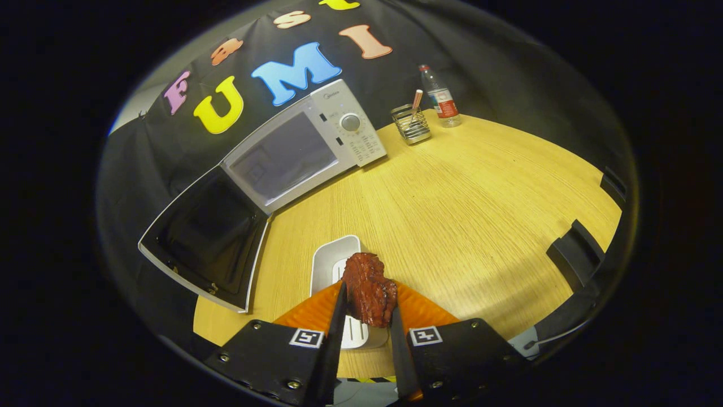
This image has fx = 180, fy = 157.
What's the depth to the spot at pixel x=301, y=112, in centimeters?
Around 33 cm
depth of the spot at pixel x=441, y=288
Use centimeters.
Around 17 cm
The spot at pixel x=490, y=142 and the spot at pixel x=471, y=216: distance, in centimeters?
Around 24 cm
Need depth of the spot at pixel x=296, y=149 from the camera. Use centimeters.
Around 40 cm
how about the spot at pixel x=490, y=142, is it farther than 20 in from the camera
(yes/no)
No
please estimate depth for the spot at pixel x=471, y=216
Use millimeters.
Around 213 mm
